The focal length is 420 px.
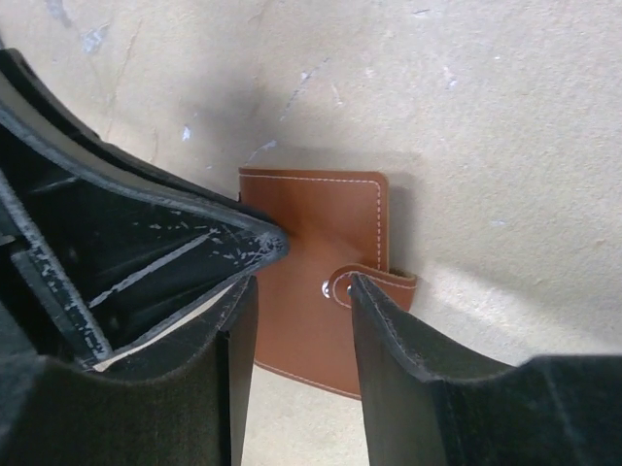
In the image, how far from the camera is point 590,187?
145 mm

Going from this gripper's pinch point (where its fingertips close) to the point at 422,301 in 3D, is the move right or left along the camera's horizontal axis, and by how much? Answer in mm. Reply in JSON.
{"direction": "right", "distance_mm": 51}

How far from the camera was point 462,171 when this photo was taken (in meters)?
0.16

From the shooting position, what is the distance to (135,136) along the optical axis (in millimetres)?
248

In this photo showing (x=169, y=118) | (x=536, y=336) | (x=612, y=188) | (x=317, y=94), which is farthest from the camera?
(x=169, y=118)

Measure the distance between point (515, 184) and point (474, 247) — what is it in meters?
0.03

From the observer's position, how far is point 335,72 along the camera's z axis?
17.9 cm

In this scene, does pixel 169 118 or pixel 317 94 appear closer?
pixel 317 94

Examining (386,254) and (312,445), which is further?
(312,445)

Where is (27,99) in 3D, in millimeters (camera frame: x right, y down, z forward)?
(-91, -43, 135)

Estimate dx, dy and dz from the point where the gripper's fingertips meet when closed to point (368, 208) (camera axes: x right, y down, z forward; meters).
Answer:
(0.025, -0.028, 0.018)

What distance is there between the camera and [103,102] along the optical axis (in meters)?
0.26

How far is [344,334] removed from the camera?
0.618 feet

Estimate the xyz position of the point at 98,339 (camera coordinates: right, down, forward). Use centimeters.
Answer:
(-7.1, 3.6, 13.9)

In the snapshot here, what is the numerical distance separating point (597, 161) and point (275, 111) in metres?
0.13

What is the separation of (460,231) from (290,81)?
99 mm

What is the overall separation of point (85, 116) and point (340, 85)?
17.9 cm

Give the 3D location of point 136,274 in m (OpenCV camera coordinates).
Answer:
(-0.063, 0.015, 0.150)

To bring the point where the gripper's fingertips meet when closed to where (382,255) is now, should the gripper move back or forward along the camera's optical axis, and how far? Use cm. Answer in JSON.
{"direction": "forward", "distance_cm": 2.1}

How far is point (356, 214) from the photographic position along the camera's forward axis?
171 millimetres

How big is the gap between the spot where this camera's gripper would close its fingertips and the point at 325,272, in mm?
38

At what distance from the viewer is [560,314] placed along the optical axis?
159mm

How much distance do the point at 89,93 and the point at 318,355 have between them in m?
0.21

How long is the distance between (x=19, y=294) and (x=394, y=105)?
0.15 meters

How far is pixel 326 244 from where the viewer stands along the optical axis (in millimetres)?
182

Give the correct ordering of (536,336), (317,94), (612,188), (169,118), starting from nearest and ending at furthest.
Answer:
1. (612,188)
2. (536,336)
3. (317,94)
4. (169,118)
